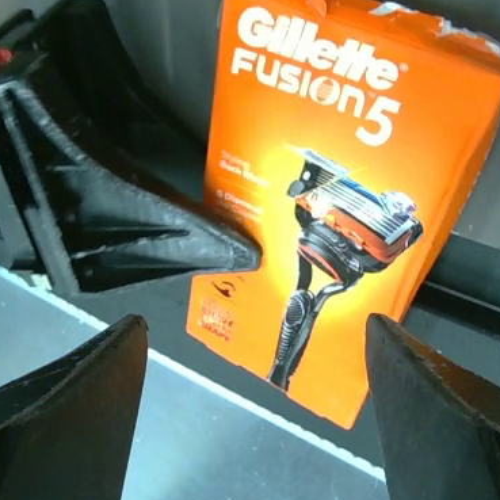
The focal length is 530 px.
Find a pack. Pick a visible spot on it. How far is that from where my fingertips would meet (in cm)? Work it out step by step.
Where the fingertips would meet: at (254, 323), depth ≈ 14.9 cm
Pack: at (357, 179), depth ≈ 19.0 cm
Ahead = object depth - fingertip depth = 19.0 - 14.9 = 4.1 cm
Right of the fingertips ≈ 3.6 cm
Down from the fingertips ≈ -4.6 cm
Straight-line distance = √(ahead² + right² + down²) = √(4.1² + 3.6² + (-4.6)²) = 7.1 cm
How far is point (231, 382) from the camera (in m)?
0.328
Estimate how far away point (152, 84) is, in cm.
25.1
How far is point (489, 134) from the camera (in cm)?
16.9
